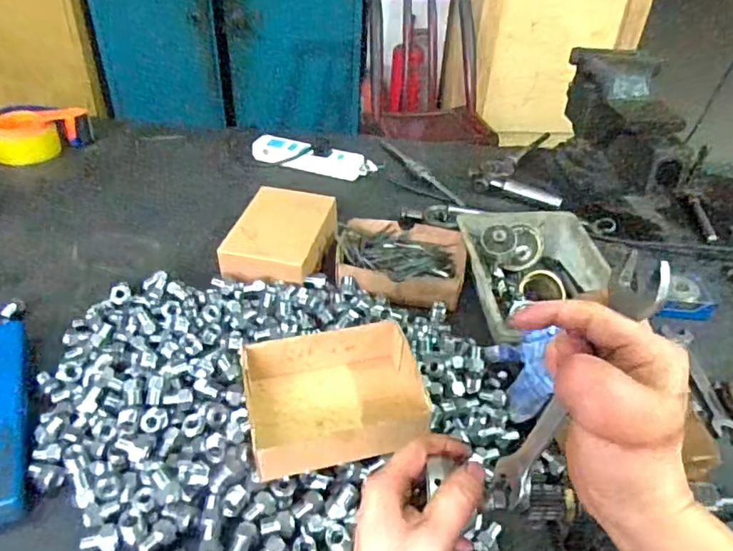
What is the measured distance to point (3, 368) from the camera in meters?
0.66

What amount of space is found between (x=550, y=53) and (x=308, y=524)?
2.07m

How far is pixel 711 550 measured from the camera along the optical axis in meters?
0.24

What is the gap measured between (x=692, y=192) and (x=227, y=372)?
34.54 inches

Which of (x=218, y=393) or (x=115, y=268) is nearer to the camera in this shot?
(x=218, y=393)

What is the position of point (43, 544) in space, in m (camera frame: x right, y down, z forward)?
(-0.275, 0.229, 0.480)

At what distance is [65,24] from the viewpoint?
228.0 centimetres

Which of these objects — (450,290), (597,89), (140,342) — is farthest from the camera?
(597,89)

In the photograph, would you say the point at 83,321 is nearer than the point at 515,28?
Yes

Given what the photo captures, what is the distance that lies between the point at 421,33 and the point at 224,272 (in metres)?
1.54

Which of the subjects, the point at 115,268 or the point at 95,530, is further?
the point at 115,268

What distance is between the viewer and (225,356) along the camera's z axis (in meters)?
0.63

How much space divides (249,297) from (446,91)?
6.024 feet

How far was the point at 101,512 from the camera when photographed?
483 millimetres

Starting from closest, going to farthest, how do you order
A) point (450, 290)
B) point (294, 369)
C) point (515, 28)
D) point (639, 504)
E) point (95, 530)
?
point (639, 504), point (95, 530), point (294, 369), point (450, 290), point (515, 28)

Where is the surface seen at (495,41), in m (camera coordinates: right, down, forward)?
(0.477, -0.869, 2.090)

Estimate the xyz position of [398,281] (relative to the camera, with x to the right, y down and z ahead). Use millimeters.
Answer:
(42, 8, 729)

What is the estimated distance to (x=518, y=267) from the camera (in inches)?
31.32

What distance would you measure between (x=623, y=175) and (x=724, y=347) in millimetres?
380

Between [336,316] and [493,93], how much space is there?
1765 millimetres

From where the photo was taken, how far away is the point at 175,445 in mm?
537

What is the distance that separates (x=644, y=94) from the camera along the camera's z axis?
1015mm

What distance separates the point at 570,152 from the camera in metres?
1.07
